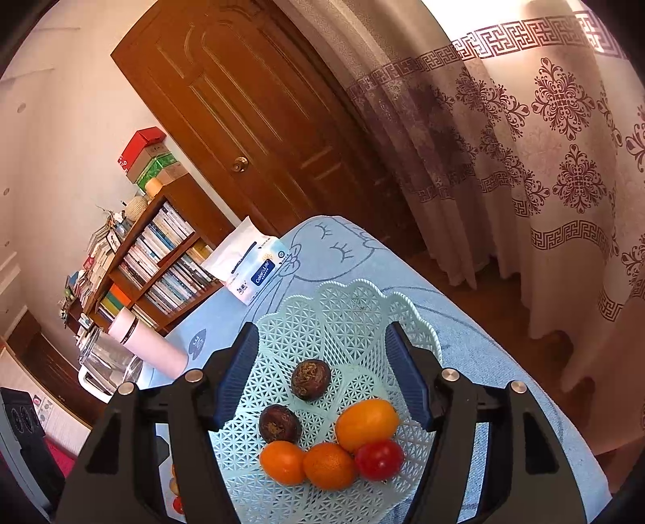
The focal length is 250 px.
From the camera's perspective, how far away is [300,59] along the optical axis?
0.811 meters

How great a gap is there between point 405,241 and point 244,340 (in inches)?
51.10

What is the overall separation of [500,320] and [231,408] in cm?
94.6

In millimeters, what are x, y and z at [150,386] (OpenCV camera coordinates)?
(-395, 285, 425)

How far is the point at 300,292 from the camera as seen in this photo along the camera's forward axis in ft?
1.129

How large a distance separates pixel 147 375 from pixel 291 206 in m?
0.977

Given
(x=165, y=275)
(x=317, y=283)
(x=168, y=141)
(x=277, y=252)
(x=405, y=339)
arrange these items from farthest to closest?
(x=165, y=275), (x=168, y=141), (x=277, y=252), (x=317, y=283), (x=405, y=339)

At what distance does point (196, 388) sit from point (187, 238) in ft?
3.999

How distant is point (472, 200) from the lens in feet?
2.333

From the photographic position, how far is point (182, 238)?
1106 millimetres

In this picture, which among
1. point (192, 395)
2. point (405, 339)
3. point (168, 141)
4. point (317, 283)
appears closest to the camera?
point (192, 395)

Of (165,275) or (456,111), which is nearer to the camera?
(456,111)

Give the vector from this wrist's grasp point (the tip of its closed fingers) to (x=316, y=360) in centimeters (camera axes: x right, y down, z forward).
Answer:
(-0.5, 5.1, 8.4)

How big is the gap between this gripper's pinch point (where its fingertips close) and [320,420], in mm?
114

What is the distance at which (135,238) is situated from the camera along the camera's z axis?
1.083m

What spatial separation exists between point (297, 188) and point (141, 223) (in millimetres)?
812

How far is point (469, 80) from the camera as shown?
0.419 metres

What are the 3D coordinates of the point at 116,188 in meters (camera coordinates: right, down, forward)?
(-1.157, -0.429, 1.002)

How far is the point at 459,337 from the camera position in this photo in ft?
0.562

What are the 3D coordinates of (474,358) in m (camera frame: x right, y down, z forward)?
(0.116, 0.071, 0.150)

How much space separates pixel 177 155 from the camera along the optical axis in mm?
1030

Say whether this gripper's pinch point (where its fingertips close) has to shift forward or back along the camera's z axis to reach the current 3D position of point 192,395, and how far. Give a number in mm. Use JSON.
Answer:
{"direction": "back", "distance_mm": 67}

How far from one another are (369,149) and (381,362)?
106.2cm

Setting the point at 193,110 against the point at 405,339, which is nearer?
the point at 405,339

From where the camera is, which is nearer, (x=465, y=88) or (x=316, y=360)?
(x=316, y=360)

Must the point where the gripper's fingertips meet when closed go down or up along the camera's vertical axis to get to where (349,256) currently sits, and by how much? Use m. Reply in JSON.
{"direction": "up", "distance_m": 0.047}

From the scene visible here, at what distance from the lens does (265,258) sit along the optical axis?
0.421m
